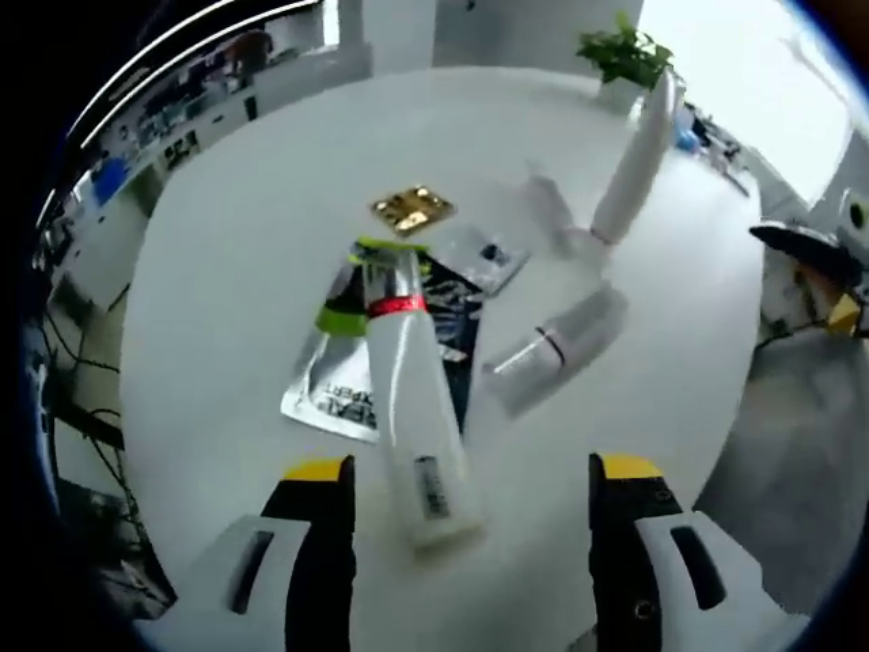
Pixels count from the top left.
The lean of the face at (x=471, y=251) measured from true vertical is 88 degrees.
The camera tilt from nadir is 30 degrees.
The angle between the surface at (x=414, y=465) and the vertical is 83 degrees.
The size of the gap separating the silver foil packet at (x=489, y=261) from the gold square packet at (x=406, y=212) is 1.8 cm.
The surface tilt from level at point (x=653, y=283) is 0 degrees.
